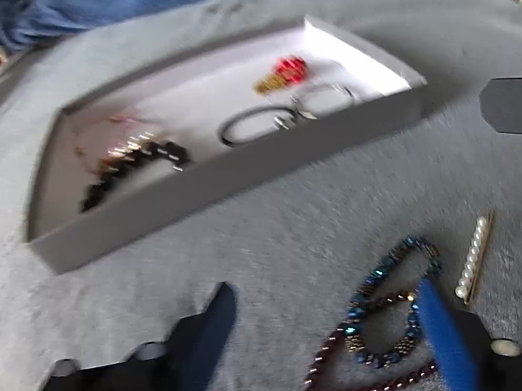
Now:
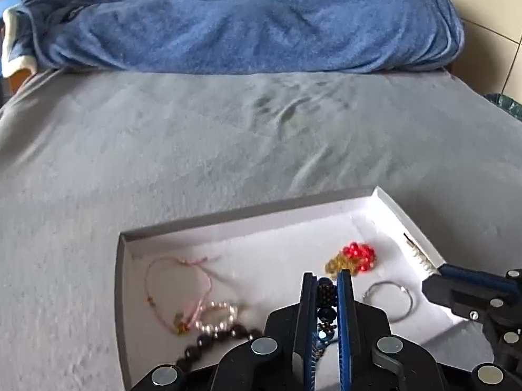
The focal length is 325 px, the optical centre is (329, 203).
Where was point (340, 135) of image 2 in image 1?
[286, 10]
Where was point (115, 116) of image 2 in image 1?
[76, 58]
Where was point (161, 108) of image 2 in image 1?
[118, 39]
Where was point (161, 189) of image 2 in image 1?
hidden
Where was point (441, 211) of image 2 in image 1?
[395, 41]
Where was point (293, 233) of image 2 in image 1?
[226, 74]
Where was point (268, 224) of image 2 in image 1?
[199, 70]
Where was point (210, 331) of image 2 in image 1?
[124, 155]
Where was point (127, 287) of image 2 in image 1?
[61, 149]
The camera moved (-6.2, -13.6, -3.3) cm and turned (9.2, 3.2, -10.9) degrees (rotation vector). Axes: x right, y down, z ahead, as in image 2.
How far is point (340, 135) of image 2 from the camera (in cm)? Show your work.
Same point in image 1: (286, 10)
Lens distortion: too large to triangulate
Estimated depth ~ 54.3 cm
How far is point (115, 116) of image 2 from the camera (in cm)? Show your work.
Same point in image 1: (76, 58)
Lens distortion: too large to triangulate
Estimated depth ~ 48.7 cm
